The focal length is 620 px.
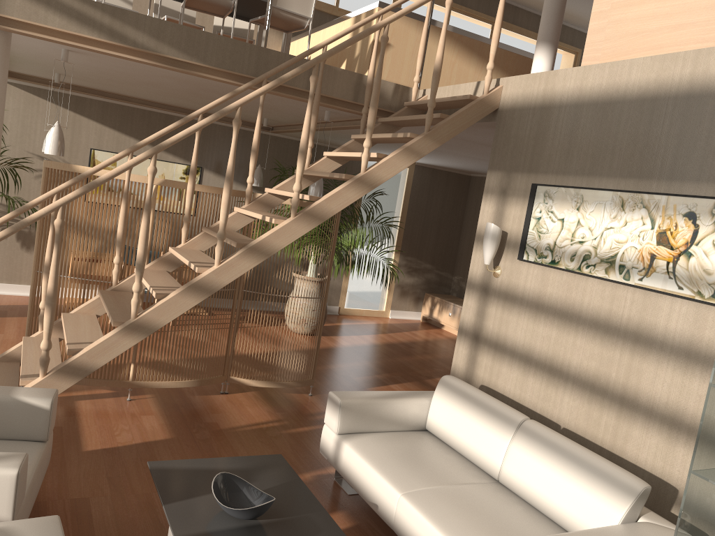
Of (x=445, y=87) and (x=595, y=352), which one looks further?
(x=445, y=87)

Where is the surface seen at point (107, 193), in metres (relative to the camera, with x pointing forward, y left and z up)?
(4.29, 1.73, 0.52)

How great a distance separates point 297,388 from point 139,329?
227cm

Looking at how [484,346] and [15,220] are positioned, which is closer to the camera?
[484,346]

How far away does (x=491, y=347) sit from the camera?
4.10 meters

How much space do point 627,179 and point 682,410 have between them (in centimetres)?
121

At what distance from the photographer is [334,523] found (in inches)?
107

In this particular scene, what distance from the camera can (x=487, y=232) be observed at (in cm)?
401

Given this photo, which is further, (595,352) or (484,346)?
(484,346)

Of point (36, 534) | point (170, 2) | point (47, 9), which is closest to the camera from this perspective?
point (36, 534)

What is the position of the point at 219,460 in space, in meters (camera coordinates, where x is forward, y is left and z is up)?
(3.15, 0.70, -0.98)

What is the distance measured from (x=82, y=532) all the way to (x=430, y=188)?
7.47 metres

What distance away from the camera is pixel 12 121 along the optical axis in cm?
686

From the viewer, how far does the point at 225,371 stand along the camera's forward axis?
4.99 meters

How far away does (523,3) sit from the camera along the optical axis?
9586 mm

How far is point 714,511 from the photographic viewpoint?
2.31m

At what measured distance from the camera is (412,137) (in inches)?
160

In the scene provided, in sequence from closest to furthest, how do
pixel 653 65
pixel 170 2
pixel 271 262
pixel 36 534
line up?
pixel 36 534
pixel 653 65
pixel 170 2
pixel 271 262

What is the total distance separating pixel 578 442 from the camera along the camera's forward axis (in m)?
3.41

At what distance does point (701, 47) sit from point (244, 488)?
3153 millimetres

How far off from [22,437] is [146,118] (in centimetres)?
541

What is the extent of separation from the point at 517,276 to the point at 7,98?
595 cm

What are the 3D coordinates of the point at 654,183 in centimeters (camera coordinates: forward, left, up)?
(314, -151, 43)
